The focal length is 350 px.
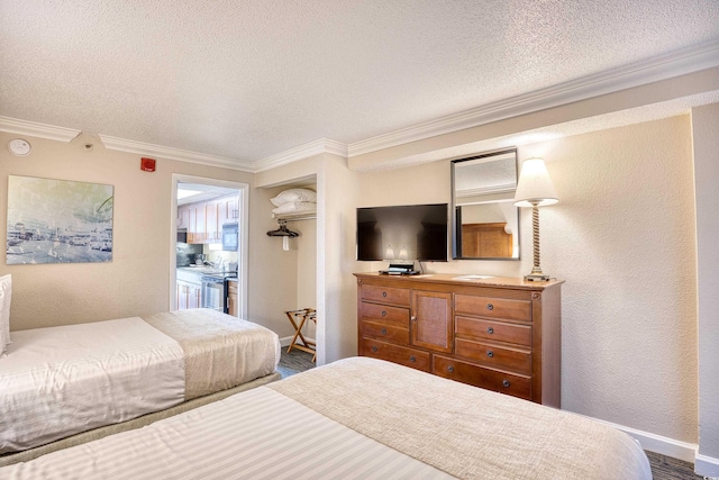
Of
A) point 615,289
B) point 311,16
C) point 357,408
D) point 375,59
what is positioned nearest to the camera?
point 357,408

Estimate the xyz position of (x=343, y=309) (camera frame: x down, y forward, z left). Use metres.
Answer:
(0.76, 3.78, 0.18)

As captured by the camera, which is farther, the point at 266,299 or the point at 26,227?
the point at 266,299

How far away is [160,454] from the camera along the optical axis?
1.00 metres

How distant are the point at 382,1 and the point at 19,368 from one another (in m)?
2.63

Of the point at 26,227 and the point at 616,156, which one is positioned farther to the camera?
the point at 26,227

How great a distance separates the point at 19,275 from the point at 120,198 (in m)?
1.04

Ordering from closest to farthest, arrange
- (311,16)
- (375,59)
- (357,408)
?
1. (357,408)
2. (311,16)
3. (375,59)

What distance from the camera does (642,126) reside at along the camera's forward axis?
2389mm

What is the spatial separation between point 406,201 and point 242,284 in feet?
7.59

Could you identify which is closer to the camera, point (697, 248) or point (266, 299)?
point (697, 248)

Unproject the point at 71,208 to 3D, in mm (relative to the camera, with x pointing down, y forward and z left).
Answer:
(-292, 3234, 2673)

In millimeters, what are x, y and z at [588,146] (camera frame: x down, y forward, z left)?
(-693, 2590, -1698)

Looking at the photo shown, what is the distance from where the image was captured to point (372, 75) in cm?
221

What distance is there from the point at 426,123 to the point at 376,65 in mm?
1035

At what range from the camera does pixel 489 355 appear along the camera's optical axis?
2432 millimetres

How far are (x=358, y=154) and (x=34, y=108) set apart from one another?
2.71 m

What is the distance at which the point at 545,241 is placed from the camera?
278cm

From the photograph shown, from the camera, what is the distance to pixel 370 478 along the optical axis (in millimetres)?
893

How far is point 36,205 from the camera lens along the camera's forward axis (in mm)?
3082

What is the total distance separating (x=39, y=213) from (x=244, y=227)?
1.91 meters

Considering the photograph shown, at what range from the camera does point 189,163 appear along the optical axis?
401cm

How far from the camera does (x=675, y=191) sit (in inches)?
89.1
